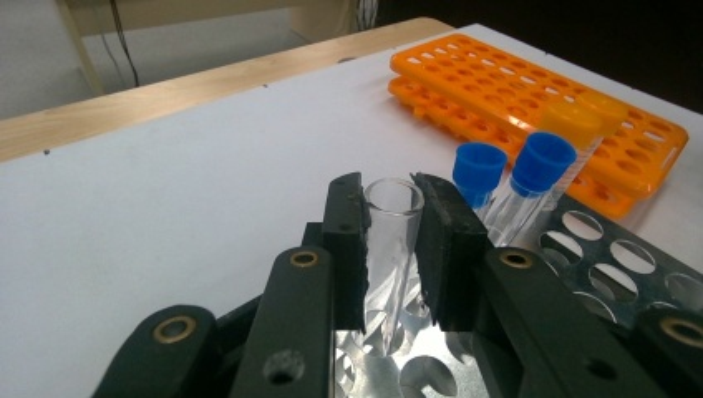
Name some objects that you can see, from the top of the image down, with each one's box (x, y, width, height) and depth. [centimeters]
orange test tube rack: [388, 33, 300, 186], 32.5 cm
blue capped test tube: [484, 133, 93, 114], 11.4 cm
blue capped test tube: [453, 143, 54, 78], 11.4 cm

